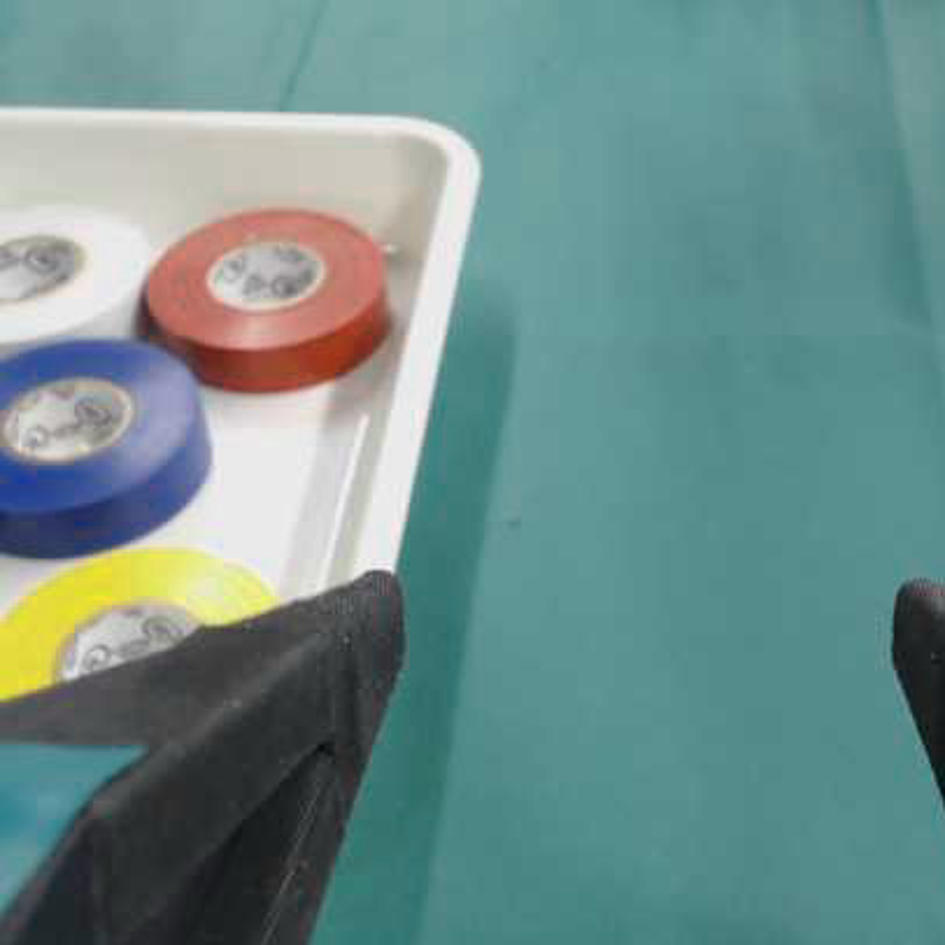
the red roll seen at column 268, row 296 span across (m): 0.074
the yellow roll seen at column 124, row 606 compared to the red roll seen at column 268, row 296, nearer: yellow roll
